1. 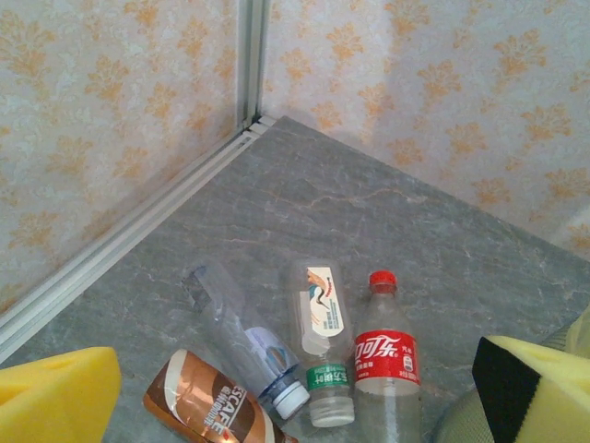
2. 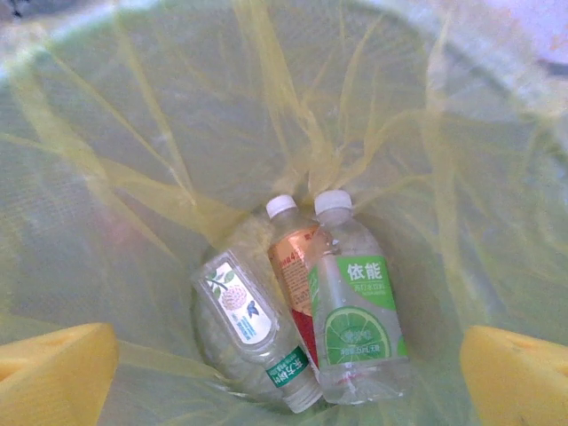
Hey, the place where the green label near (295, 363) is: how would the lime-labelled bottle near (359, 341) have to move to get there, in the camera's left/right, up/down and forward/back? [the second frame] 4.1 cm left, 5.3 cm down, 8.6 cm forward
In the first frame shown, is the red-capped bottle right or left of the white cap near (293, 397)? right
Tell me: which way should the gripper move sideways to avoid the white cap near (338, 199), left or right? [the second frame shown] left
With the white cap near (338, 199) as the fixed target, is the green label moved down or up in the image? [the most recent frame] up
